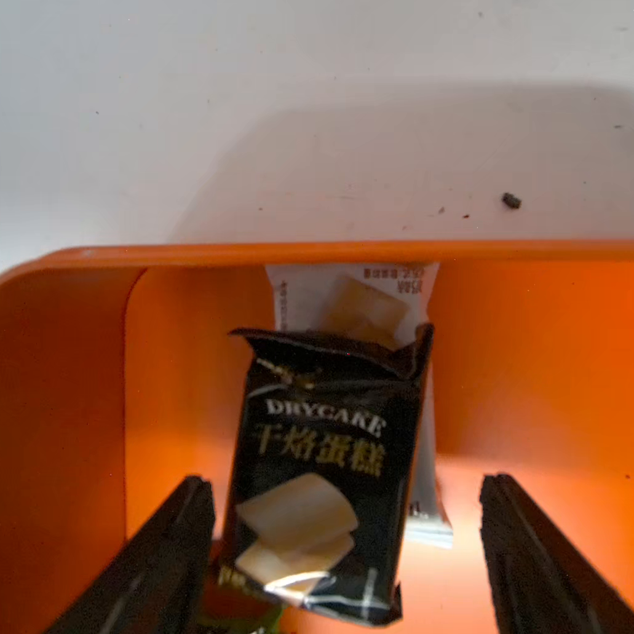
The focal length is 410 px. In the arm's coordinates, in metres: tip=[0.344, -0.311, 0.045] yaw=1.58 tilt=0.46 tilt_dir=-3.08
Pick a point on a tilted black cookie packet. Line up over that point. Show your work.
Tilted black cookie packet: at (326, 459)
Where the gripper would land: (349, 491)
Offset right in the picture ≈ -0.006 m
Offset up in the picture ≈ 0.006 m
Picture right, in the arm's axes = (cos(yaw), sin(yaw)) = (cos(1.58), sin(1.58)) = (-0.009, 1.000)
Picture up, in the arm's axes = (-sin(yaw), cos(yaw)) = (-1.000, -0.009)
Move = offset right × picture right + offset up × picture up = -0.006 × (-0.009, 1.000) + 0.006 × (-1.000, -0.009) = (-0.006, -0.006) m
Goal = tip + move = (0.344, -0.311) + (-0.006, -0.006) = (0.338, -0.317) m
Length of the move = √((-0.006)² + (-0.006)²) = 0.008 m
Lined up already (within 0.02 m)? 0.008 < 0.02, so yes
